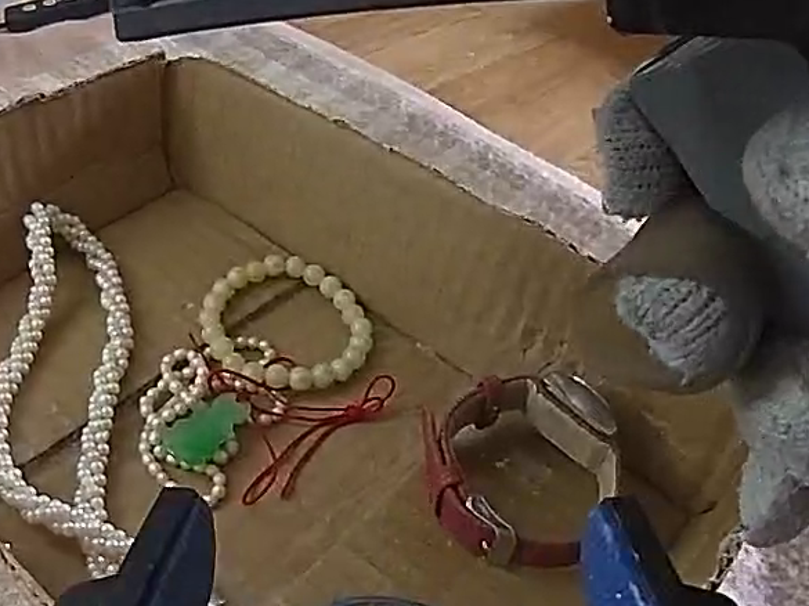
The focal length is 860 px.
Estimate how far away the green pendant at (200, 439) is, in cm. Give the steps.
Real span: about 2.8 cm
Edge pixels: (170, 457), (247, 413)
Span in pixels = sqrt((247 - 170)^2 + (457 - 413)^2) = 89 px
Distance from the camera = focal length * real span / span in pixels = 860 * 2.8 / 89 = 27.1 cm
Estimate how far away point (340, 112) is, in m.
0.407
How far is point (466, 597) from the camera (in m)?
0.225
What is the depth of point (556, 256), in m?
0.259
